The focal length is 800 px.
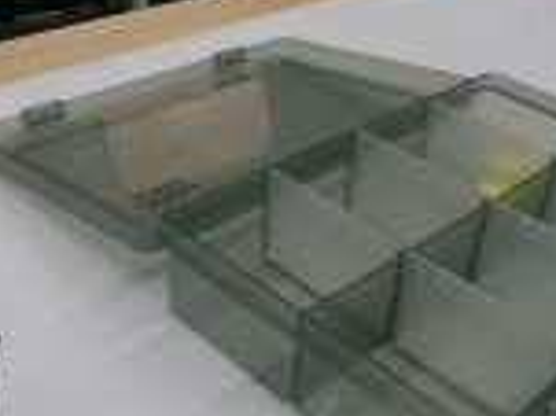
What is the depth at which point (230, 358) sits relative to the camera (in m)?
0.27

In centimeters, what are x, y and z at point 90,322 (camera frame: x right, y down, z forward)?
(-6.5, 4.0, 27.8)

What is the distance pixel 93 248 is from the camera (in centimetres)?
31.2

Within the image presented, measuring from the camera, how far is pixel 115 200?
0.31 metres

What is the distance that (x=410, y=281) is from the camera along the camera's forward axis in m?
0.26

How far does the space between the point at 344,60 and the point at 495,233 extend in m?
0.21

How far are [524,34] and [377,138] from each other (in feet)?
0.81

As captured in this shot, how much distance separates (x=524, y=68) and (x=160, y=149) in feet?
0.79

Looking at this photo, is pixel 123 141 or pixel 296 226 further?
pixel 123 141

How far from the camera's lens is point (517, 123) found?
36.6 centimetres

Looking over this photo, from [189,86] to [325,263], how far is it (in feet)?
0.59

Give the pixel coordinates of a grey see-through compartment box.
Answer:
(454, 274)

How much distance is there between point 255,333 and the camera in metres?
0.25

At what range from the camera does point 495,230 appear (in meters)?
0.28

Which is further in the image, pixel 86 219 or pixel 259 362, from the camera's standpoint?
pixel 86 219

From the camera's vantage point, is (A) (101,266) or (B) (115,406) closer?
(B) (115,406)

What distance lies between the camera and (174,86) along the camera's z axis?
427 mm

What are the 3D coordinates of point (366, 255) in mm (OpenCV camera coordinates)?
(30, 16, 267)
